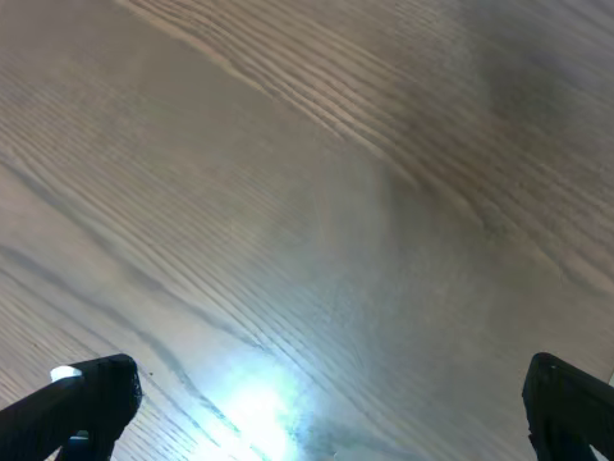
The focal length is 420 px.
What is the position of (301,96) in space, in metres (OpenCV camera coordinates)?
(-0.005, -0.119, 0.369)

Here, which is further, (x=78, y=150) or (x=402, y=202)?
(x=78, y=150)

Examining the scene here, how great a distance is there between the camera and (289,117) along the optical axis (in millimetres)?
368

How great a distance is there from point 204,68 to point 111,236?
0.175 metres

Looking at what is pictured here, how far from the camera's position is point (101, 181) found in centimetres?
38.4

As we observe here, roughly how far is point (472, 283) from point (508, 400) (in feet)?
0.306

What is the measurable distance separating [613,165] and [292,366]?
30.8 centimetres

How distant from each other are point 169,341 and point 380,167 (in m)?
0.234

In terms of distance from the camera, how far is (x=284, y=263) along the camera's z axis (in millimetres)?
353

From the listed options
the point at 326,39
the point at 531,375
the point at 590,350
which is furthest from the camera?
the point at 326,39

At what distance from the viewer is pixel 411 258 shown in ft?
1.117

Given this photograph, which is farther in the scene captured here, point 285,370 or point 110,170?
point 110,170

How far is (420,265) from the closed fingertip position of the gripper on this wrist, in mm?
260

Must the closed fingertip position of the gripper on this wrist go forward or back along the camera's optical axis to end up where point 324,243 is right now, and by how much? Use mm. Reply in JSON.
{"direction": "forward", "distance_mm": 256}

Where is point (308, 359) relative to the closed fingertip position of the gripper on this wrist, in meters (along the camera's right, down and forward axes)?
(0.001, 0.072, 0.246)

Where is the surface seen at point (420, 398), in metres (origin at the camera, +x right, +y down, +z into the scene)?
(0.090, 0.133, 0.326)

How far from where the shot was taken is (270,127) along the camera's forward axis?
36.9 cm

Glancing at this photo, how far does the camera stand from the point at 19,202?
1.290 feet

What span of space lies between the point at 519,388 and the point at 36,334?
1.359 feet

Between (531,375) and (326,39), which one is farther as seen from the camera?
(326,39)

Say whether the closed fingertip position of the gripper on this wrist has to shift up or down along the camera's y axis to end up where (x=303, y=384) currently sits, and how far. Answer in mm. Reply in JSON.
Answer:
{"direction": "down", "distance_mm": 92}

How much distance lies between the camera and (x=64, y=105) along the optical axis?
400mm

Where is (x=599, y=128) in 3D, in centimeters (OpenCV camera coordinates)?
(24.0, -8.4, 33.3)

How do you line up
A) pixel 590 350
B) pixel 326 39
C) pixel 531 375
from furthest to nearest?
pixel 326 39 > pixel 590 350 > pixel 531 375

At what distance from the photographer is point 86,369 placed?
0.283ft

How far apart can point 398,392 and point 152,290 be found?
0.224 meters

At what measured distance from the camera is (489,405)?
319mm
